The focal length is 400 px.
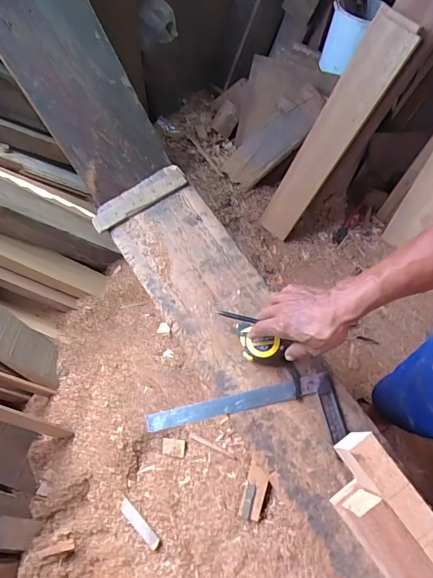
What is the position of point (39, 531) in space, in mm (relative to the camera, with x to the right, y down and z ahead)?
(-367, 503, 833)

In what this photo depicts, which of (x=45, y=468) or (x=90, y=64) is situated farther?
(x=90, y=64)

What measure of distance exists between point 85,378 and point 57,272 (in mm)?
305

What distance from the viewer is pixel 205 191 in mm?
1401

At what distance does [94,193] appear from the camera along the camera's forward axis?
1.299 meters

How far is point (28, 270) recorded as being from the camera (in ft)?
3.402

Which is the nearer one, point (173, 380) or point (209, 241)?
point (209, 241)

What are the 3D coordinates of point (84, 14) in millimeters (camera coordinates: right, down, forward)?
(-346, -717, 1050)

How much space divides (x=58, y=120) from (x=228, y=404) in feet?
3.010

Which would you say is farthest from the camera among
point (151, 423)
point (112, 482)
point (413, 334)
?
point (413, 334)

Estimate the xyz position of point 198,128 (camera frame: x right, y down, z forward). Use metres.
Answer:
(-0.070, -0.628, 1.573)

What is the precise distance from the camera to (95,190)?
4.247 feet

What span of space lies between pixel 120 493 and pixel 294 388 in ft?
1.456

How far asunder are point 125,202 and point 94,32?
614mm

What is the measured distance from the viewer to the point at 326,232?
1.387m

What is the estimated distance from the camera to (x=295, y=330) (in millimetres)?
540

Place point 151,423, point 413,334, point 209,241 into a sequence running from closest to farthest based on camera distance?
point 151,423 → point 209,241 → point 413,334

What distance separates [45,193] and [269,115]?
2.687 feet

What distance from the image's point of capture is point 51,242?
1093mm

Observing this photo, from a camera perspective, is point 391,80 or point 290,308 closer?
point 290,308

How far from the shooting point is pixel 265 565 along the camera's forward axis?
707mm

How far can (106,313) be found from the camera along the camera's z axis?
115.9cm

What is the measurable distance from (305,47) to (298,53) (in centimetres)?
3.1
